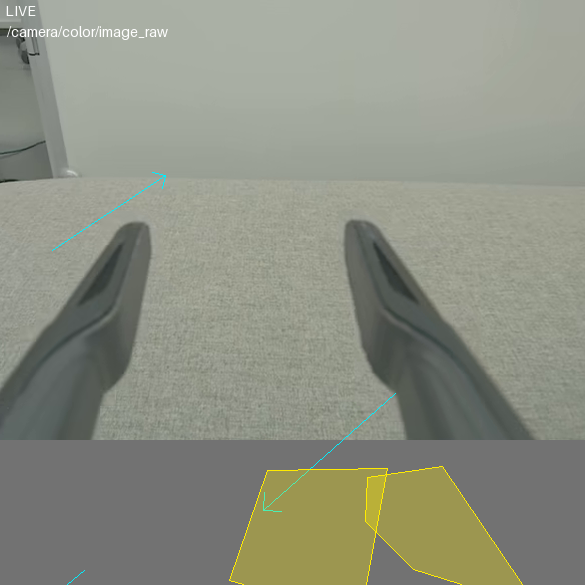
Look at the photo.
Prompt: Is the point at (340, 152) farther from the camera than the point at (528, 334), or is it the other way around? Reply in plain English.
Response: The point at (340, 152), it's more distant.

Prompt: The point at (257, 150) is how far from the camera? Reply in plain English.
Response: Close to 71.7 cm.

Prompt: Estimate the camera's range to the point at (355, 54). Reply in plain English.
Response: Its depth is about 64.3 cm.

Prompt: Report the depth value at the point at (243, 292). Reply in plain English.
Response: Maybe 32.0 cm.

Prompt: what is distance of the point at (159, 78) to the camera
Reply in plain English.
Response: 66.0 cm, roughly.

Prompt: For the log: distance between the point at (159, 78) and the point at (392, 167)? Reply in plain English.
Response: It's about 35.8 cm.

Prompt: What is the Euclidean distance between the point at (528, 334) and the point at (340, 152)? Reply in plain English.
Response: Around 45.0 cm, point to point.

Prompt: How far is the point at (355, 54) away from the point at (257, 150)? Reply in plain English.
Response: About 18.9 cm.

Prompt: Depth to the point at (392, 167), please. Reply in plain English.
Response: The camera is 72.8 cm from the point at (392, 167).

